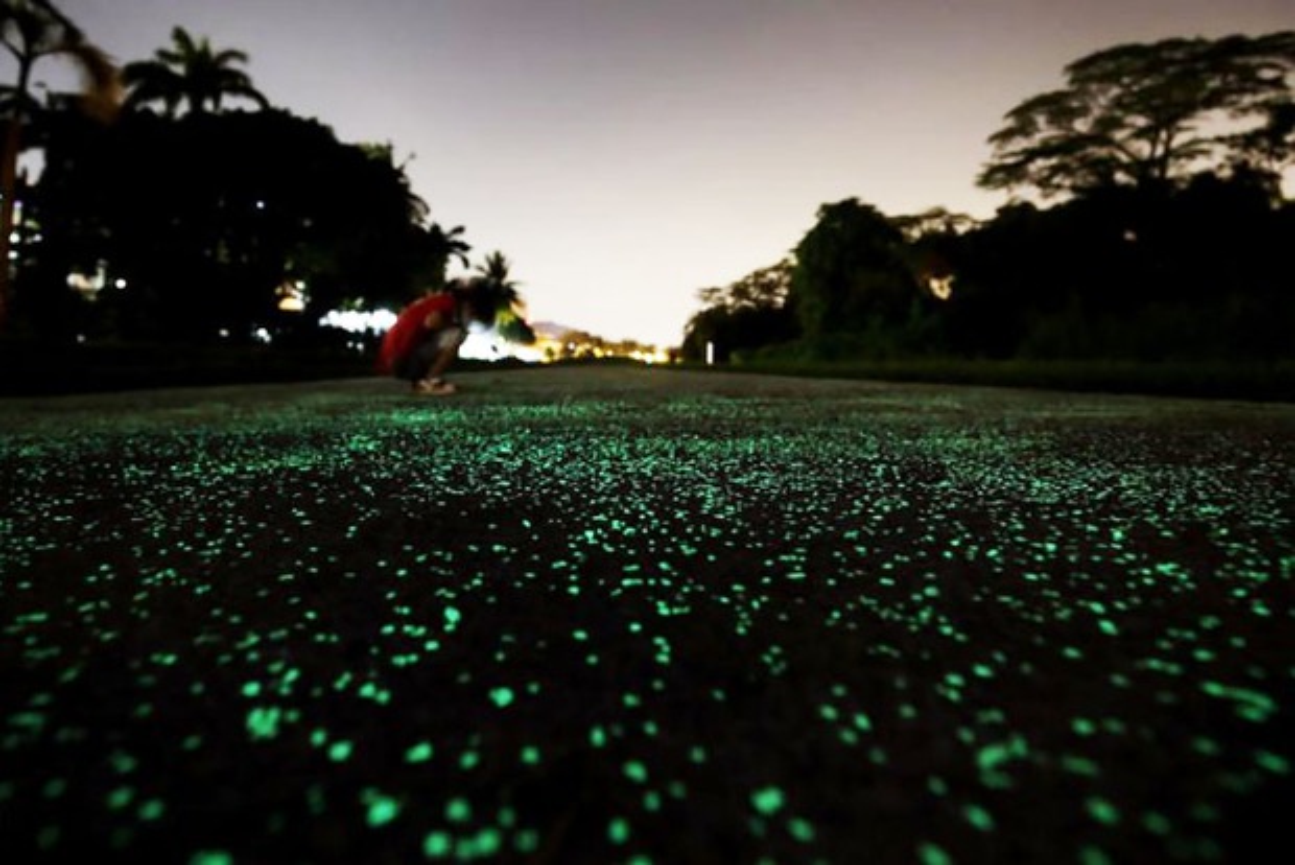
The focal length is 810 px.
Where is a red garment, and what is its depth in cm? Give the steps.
Position in the image: (412, 329)
Edges: (379, 370), (445, 293)
Apparent size = sqrt((445 - 379)^2 + (370 - 293)^2) = 101 px
Actual size ≈ 63.0 cm
Depth = focal length * actual size / apparent size = 810 * 63.0 / 101 = 505.2 cm
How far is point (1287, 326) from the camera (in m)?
6.842
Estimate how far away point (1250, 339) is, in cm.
712.0
